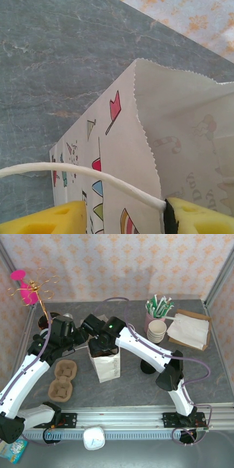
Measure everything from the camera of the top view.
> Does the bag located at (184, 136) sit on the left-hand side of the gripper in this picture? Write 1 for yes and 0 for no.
0
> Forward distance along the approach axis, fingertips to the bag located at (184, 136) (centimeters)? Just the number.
12.5
